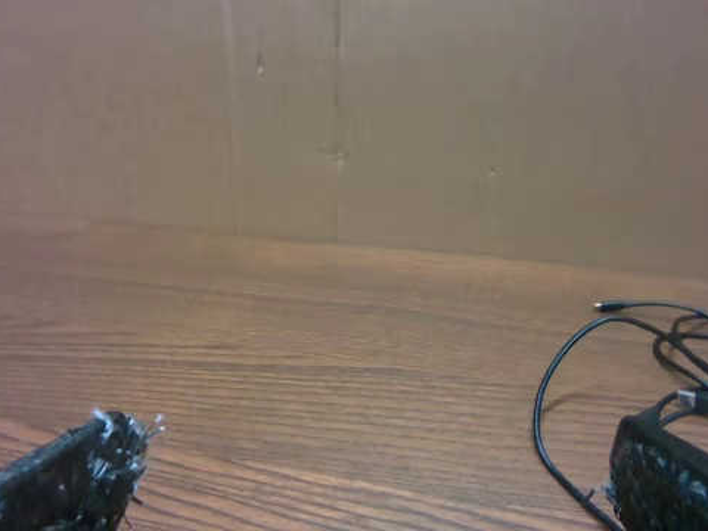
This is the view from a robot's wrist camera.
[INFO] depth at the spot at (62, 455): 7.6 centimeters
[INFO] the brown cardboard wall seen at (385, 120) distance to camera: 58.2 centimeters
